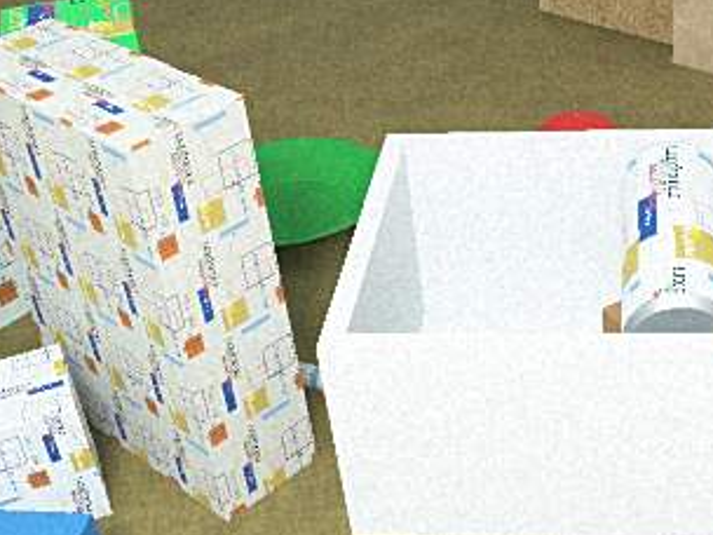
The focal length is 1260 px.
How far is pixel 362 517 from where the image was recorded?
2.048 ft

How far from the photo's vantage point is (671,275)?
0.57m

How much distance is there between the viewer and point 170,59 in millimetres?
1154

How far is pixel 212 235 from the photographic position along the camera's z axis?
583 millimetres

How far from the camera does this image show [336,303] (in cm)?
59.5

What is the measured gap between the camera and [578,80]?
102.5 cm

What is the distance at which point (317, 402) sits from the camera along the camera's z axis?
0.73m

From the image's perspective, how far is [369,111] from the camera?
40.32 inches
